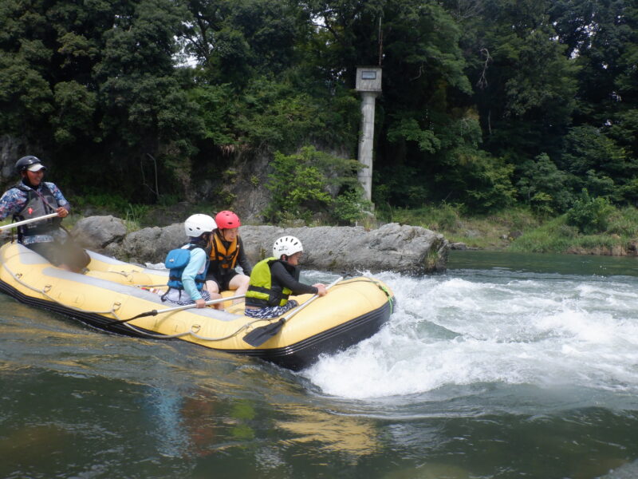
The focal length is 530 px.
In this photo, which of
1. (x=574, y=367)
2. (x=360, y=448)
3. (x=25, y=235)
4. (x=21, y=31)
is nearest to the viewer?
(x=360, y=448)

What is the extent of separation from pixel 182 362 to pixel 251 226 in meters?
9.17

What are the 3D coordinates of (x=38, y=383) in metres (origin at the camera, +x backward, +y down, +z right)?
(-3.46, 0.94, -1.82)

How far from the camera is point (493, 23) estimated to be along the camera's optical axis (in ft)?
77.4

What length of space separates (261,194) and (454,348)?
48.9 feet

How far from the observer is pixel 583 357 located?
4.84 metres

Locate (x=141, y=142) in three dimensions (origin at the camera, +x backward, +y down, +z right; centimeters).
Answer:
(-1825, -333, -609)

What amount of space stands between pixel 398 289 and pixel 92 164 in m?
14.8

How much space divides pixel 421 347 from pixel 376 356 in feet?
1.78

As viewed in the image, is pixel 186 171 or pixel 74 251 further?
pixel 186 171

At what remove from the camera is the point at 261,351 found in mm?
4648

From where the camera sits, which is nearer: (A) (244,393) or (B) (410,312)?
(A) (244,393)

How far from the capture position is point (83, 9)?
16.9 metres

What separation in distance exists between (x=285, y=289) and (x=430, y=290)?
14.1 ft

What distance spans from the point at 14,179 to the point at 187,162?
5905mm

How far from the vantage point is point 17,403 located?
3.13 m

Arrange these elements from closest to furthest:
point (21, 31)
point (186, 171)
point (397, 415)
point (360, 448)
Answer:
point (360, 448)
point (397, 415)
point (21, 31)
point (186, 171)

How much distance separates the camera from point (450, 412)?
11.4 feet

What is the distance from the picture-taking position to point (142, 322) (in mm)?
5277

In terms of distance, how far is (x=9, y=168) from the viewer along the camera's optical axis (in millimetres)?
18281

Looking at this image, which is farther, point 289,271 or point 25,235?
point 25,235

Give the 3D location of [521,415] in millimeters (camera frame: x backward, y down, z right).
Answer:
(-3432, 1136, 1306)

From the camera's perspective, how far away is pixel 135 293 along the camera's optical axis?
5645 millimetres
